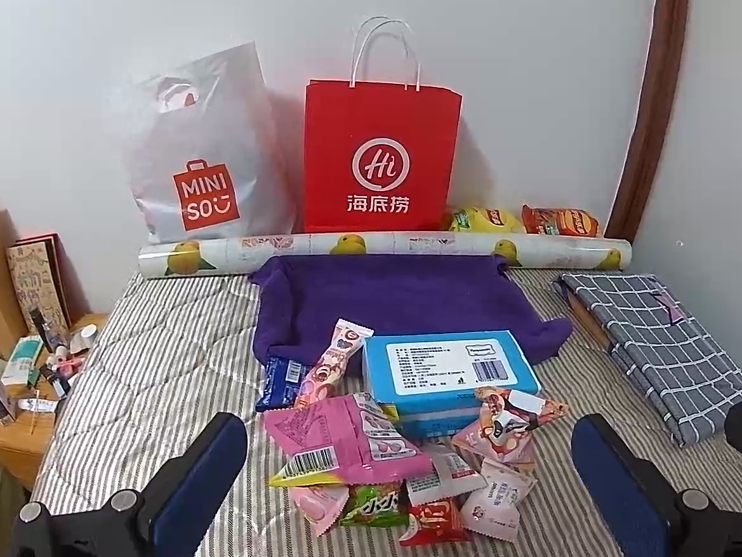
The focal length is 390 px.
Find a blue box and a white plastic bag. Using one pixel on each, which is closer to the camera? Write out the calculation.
Blue box: at (424, 378), depth ~ 34.0 cm
White plastic bag: at (206, 174), depth ~ 47.3 cm
Comparison: 34.0 < 47.3
Answer: blue box
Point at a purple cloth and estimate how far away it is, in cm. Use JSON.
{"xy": [386, 292], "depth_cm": 54.5}
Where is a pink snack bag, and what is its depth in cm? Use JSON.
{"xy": [340, 441], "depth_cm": 23.1}
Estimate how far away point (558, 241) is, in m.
0.651
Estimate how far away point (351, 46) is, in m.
0.526
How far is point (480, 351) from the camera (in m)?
0.375
